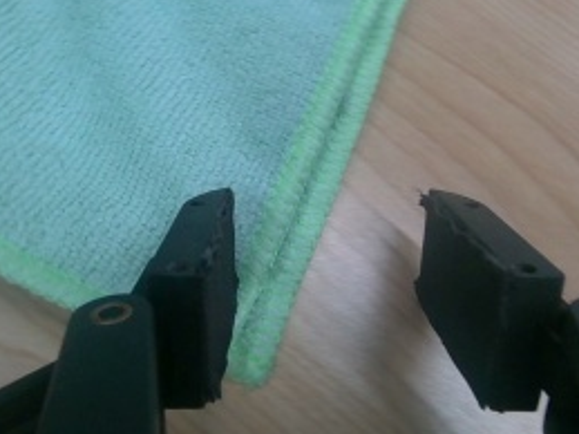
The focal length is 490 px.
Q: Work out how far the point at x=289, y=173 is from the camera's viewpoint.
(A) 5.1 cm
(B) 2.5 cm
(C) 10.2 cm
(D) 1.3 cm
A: C
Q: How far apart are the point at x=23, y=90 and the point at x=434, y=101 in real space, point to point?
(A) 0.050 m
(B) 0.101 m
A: B
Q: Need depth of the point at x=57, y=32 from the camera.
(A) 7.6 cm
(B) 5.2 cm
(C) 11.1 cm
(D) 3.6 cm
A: C
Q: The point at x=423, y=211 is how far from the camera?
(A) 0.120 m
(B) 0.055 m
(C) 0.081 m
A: A
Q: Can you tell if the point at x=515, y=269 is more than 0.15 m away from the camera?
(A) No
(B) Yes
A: A
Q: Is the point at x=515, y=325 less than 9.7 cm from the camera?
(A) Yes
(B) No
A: A
